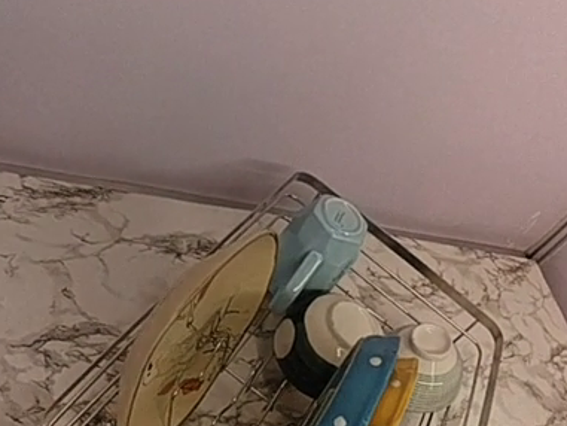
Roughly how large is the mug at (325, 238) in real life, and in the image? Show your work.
Physical span ≈ 12.3 cm
Edges: (271, 293), (355, 209)
Span in pixels = sqrt((355 - 271)^2 + (293 - 209)^2) = 119 px
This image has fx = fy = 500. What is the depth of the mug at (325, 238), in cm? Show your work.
Distance = focal length * physical span / span in pixels = 500 * 12.3 / 119 = 51.7 cm
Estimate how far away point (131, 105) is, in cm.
51.4
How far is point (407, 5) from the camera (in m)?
0.487
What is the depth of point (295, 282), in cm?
48.2
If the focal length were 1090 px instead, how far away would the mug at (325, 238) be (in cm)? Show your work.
Distance = focal length * physical span / span in pixels = 1090 * 12.3 / 119 = 112.7 cm
